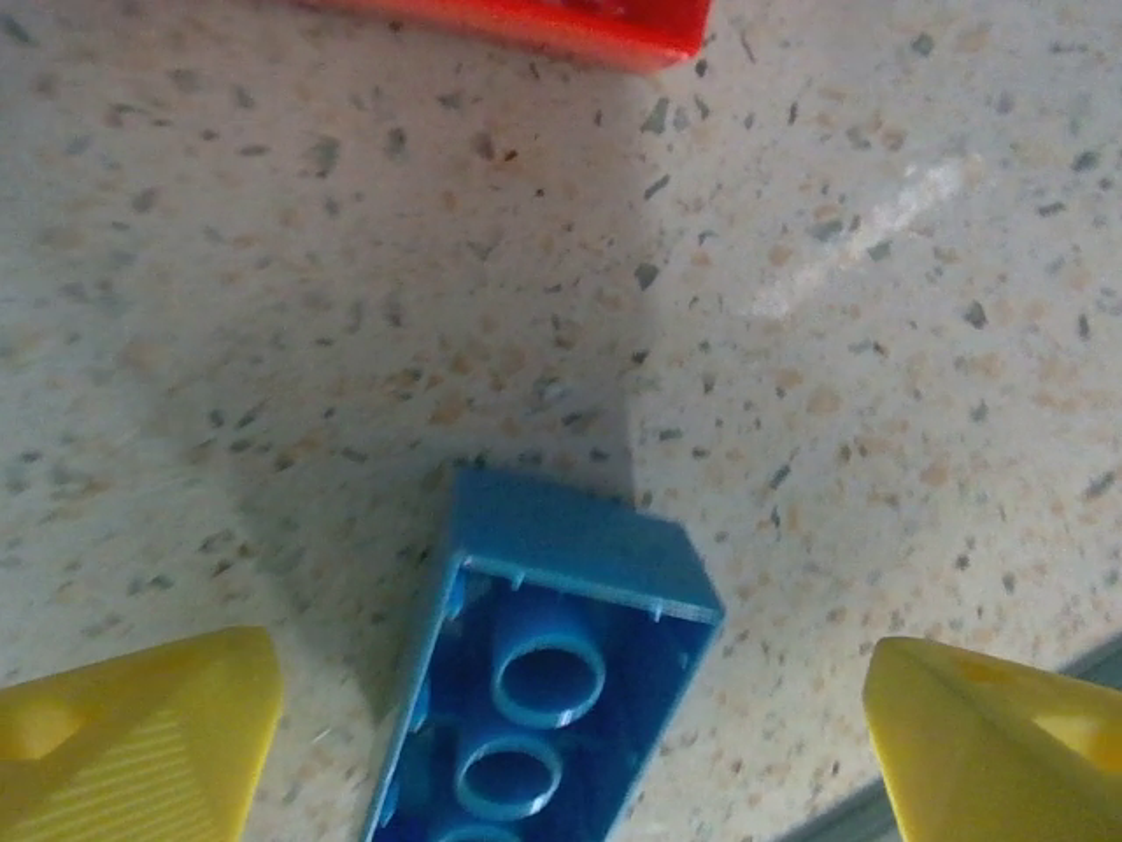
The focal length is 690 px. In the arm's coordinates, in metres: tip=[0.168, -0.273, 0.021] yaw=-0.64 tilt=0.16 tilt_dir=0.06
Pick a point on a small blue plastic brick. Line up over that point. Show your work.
Small blue plastic brick: at (570, 618)
Where the gripper would land: (570, 670)
Offset right in the image ≈ -0.001 m
Offset up in the image ≈ 0.016 m
Image right, in the arm's axes = (cos(yaw), sin(yaw)) = (cos(-0.64), sin(-0.64)) = (0.802, -0.597)
Image up, in the arm's axes = (-sin(yaw), cos(yaw)) = (0.597, 0.802)
Move = offset right × image right + offset up × image up = -0.001 × (0.802, -0.597) + 0.016 × (0.597, 0.802) = (0.009, 0.013) m
New position = tip + move = (0.168, -0.273) + (0.009, 0.013) = (0.177, -0.260) m
Length of the move = √(0.009² + 0.013²) = 0.016 m
Lined up before moving (within 0.02 m)? 0.016 < 0.02, so yes
